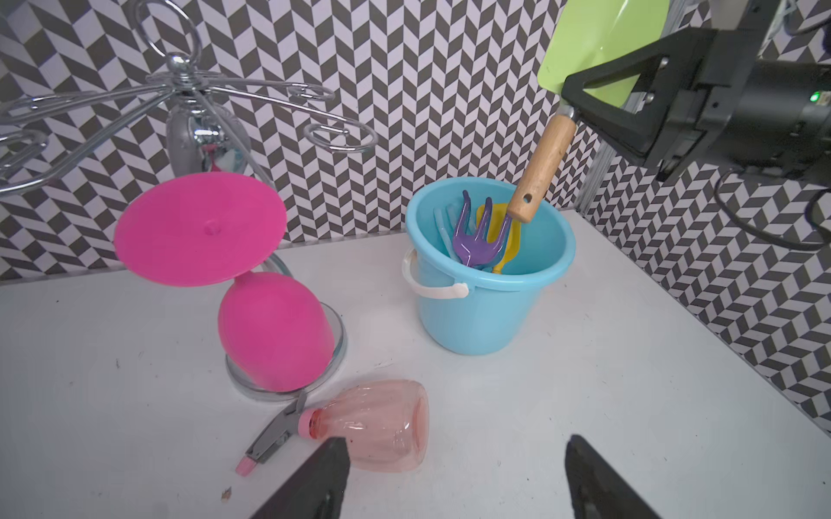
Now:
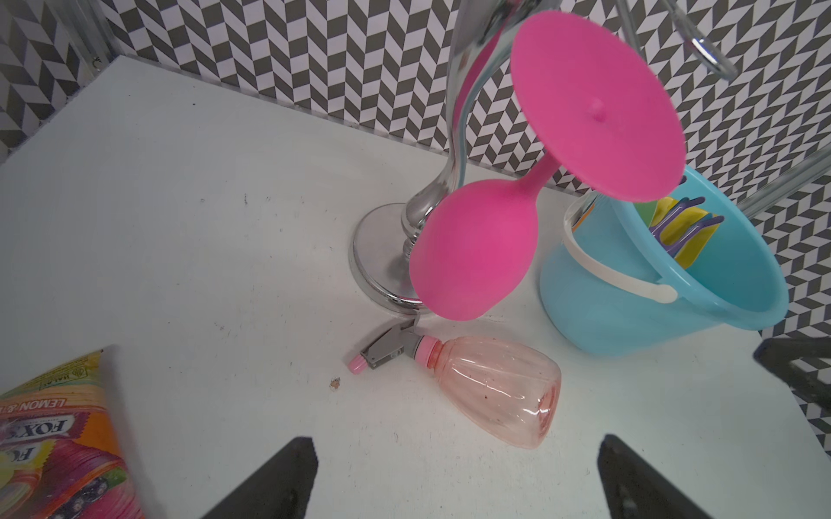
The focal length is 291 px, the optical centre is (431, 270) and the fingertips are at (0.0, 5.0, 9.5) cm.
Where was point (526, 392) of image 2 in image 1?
[393, 420]
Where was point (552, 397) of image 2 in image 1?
[416, 413]
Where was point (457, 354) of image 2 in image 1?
[332, 414]
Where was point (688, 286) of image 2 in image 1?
[472, 277]
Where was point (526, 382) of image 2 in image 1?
[390, 412]
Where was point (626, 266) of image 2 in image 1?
[441, 279]
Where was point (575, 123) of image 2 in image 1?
[190, 247]
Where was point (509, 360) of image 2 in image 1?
[375, 399]
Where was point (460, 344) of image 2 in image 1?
[333, 404]
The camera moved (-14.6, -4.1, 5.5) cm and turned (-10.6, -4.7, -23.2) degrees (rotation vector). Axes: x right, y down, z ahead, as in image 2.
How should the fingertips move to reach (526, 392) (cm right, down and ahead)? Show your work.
Match in image 1: (393, 420)
Lens distortion: small
With the camera's turn undone = (393, 420) rotated by (10.6, 4.7, 23.2) degrees = (377, 337)
Disparity in x = 377 - 526 = -149 px
Pixels from centre = 377 - 431 = -54 px
Depth = (focal length · move right - pixels from centre · move ahead) / disparity = (291 · (-14.6) - (-54) · 5.5) / (-149) = (-4248.6 - (-297)) / (-149) = -3951.6 / (-149) = 26.5 cm
Right of the camera ≈ 8.5 cm
Down from the camera ≈ 10.3 cm
From the fingertips = (right, down, depth) - fingertips = (8.5, 10.3, 26.5) - (0.0, 5.0, 9.5) = (8.5, 5.3, 17.0) cm
Between the fingers? no
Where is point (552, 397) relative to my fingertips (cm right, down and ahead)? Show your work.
Match in image 1: (416, 413)
Lens distortion: small
With the camera's turn undone = (416, 413) rotated by (10.6, 4.7, 23.2) degrees = (399, 340)
Disparity in x = 399 - 552 = -153 px
Pixels from centre = 399 - 431 = -32 px
Depth = (focal length · move right - pixels from centre · move ahead) / disparity = (291 · (-14.6) - (-32) · 5.5) / (-153) = (-4248.6 - (-176)) / (-153) = -4072.6 / (-153) = 26.6 cm
Right of the camera ≈ 10.9 cm
Down from the camera ≈ 10.8 cm
From the fingertips = (right, down, depth) - fingertips = (10.9, 10.8, 26.6) - (0.0, 5.0, 9.5) = (10.9, 5.8, 17.1) cm
Between the fingers? no
